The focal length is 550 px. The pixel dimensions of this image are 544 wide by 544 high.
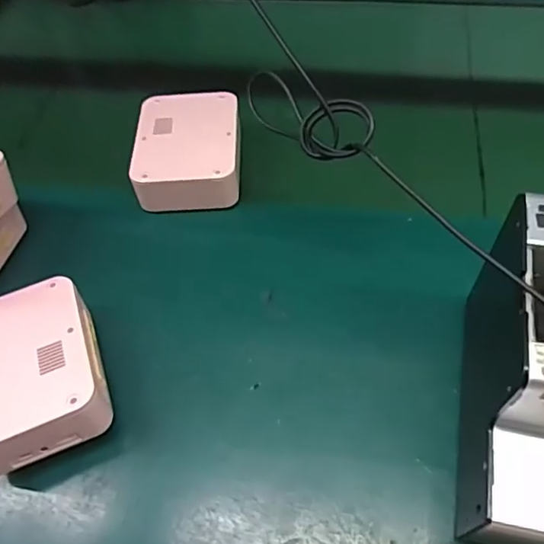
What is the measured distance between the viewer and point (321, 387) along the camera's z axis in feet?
1.41

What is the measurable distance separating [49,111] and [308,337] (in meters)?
0.41

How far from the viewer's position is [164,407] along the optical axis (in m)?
0.42

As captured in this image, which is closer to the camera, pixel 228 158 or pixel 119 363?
pixel 119 363

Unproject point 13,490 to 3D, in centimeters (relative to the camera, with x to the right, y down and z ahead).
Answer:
(-18.9, 16.0, 40.1)

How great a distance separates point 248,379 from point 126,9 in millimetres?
618

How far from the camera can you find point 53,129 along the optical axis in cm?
62.7

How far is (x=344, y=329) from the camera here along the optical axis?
0.46 meters

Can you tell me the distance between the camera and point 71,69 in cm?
86.3

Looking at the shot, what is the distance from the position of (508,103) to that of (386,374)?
1.157 ft

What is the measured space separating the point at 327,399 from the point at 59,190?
1.290 ft

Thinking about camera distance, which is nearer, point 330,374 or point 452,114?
point 330,374

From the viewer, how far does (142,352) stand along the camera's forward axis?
44.8 cm

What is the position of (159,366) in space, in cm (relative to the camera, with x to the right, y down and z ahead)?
(-9.0, 7.6, 43.8)

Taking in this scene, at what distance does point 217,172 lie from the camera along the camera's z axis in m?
0.50

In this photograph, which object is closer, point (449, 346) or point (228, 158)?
point (449, 346)

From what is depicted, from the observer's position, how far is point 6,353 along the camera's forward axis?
1.301 ft

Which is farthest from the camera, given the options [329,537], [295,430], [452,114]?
[452,114]

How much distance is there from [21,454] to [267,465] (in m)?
0.17

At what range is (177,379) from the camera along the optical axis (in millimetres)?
433

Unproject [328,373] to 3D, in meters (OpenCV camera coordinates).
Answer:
(0.045, 0.081, 0.437)

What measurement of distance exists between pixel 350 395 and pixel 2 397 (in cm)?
25.2

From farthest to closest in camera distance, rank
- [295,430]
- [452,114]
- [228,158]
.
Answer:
1. [452,114]
2. [228,158]
3. [295,430]
